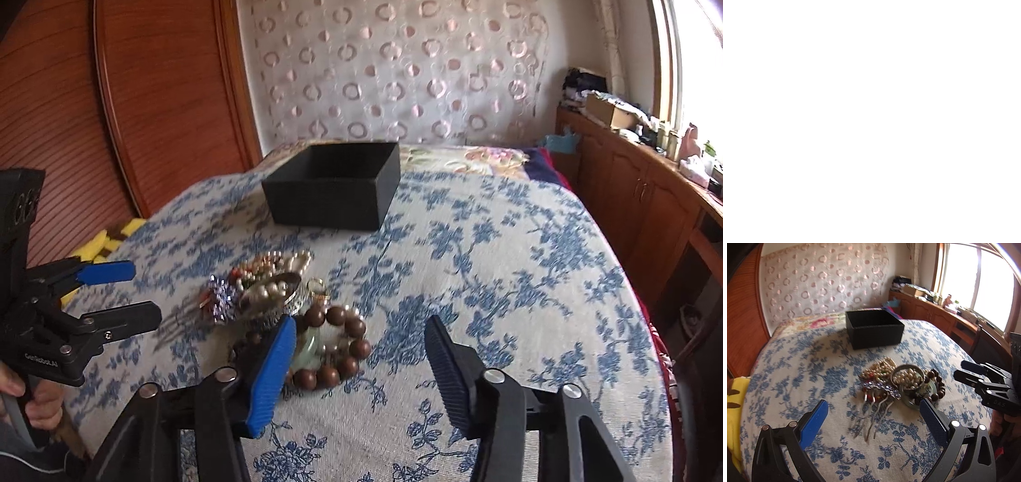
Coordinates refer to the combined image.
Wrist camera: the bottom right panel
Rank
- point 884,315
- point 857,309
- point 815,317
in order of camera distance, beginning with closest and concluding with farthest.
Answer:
point 884,315
point 815,317
point 857,309

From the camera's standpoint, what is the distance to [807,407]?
15.1 centimetres

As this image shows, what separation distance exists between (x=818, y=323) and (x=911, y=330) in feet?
3.35

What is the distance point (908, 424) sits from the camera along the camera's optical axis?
14.8 cm

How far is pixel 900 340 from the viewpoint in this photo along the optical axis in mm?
283

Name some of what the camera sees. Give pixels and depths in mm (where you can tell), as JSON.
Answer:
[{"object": "black box", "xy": [874, 328], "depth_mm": 233}, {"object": "purple hair comb", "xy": [882, 387], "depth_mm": 180}, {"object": "yellow plush toy", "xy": [734, 405]}]

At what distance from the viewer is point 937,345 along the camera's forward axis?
31.7cm

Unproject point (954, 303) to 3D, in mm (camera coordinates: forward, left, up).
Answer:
(1118, -1152, 919)

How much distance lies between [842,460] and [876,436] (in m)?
0.06

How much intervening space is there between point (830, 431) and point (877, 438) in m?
0.07

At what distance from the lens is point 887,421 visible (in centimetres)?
15.1

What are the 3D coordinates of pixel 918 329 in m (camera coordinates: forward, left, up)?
(0.383, -0.166, 0.145)

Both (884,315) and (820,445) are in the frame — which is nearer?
(820,445)

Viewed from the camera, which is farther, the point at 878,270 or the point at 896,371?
the point at 878,270

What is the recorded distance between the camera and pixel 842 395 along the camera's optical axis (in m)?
0.17

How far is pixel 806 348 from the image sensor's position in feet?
0.84

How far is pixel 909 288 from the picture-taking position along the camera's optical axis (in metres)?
1.46

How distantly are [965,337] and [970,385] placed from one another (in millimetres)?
1230
